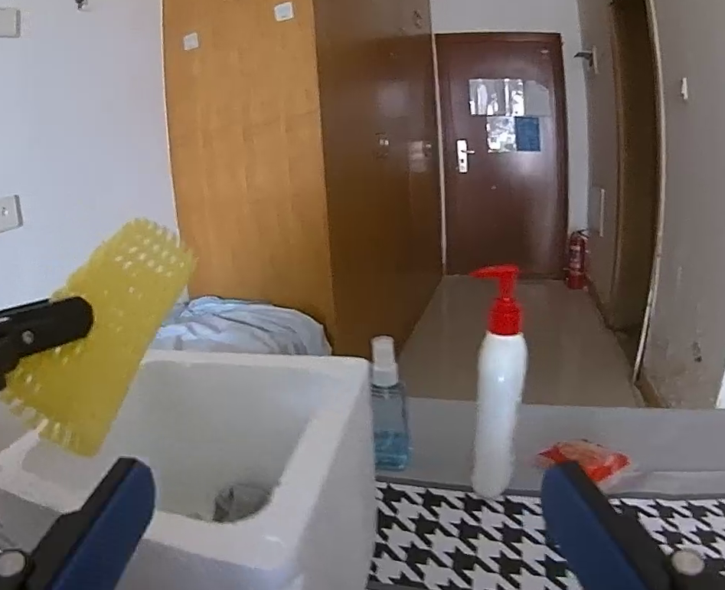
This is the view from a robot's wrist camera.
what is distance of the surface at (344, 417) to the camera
0.7 feet
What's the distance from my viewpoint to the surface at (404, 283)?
8.4 feet
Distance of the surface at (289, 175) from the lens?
4.7 feet
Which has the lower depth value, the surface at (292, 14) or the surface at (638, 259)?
the surface at (292, 14)
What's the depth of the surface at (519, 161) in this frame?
11.5 feet
